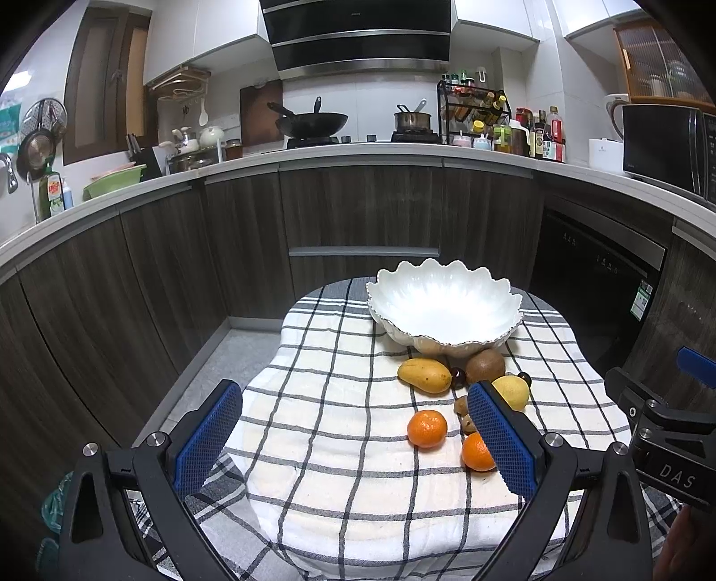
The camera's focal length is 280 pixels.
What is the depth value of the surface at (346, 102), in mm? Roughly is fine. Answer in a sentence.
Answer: From where the picture was taken, the surface at (346, 102) is about 1171 mm away.
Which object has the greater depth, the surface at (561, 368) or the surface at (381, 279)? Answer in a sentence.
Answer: Comparing the surface at (381, 279) and the surface at (561, 368), the more distant object is the surface at (381, 279).
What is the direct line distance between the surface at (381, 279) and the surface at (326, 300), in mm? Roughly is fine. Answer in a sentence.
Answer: A straight line from the surface at (381, 279) to the surface at (326, 300) would be 132 mm long.
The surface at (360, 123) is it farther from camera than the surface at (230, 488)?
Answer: Yes.
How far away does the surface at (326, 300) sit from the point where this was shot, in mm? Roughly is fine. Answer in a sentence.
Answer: From the lens, the surface at (326, 300) is about 587 mm away.
